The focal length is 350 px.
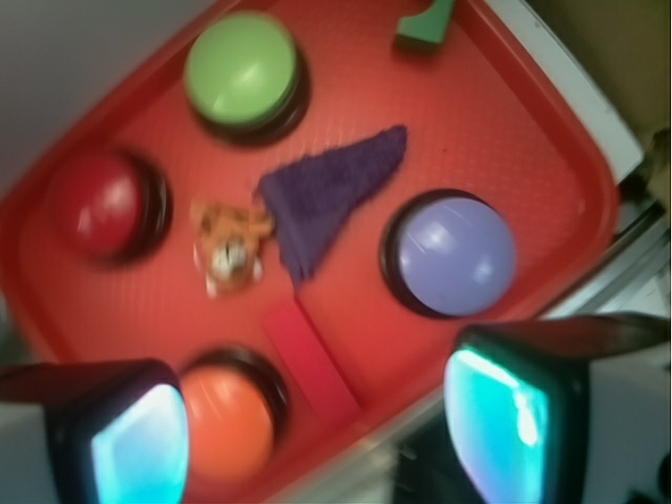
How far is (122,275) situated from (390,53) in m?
0.256

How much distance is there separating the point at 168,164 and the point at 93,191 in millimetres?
53

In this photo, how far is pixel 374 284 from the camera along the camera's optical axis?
9.52 inches

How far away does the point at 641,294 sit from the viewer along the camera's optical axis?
23.1 cm

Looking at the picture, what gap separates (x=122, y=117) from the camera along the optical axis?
9.78 inches

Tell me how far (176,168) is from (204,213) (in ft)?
0.170

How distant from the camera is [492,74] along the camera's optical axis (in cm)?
23.7

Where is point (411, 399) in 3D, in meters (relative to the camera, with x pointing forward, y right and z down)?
(0.239, 0.064, 0.099)

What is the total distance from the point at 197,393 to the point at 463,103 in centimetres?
27.0

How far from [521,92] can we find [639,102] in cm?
8.8

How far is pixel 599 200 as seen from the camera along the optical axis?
227mm

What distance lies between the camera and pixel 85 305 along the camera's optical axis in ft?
0.858

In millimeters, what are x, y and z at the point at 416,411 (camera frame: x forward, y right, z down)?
(238, 68, 107)

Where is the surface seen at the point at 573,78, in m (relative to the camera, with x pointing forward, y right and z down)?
(0.234, 0.186, -0.131)

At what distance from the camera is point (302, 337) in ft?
0.774

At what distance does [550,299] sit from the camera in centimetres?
22.8

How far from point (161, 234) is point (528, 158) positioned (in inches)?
10.63

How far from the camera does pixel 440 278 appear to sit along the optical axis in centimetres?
20.7
